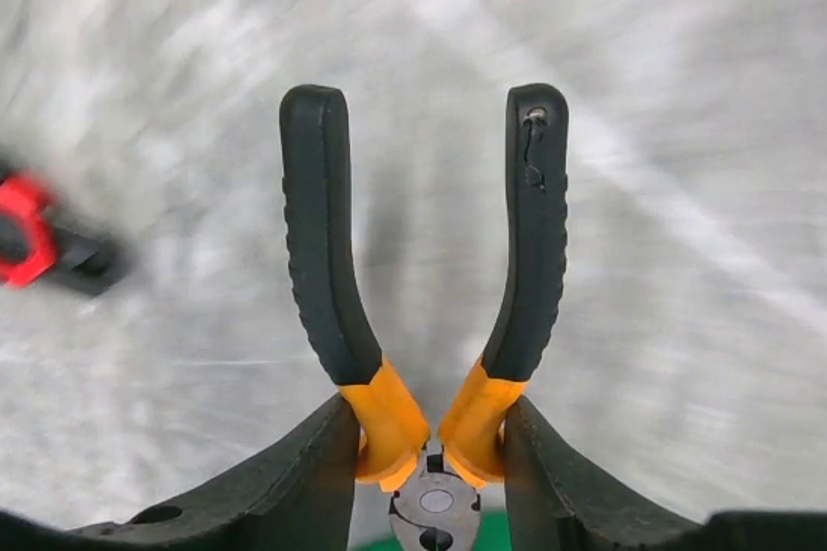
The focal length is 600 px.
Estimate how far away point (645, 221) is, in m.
0.169
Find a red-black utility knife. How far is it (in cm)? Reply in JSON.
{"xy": [8, 242], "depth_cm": 14.5}
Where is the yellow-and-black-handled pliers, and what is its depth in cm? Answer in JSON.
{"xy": [433, 510], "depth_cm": 14.4}
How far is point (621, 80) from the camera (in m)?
0.152
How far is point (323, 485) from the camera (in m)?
0.101
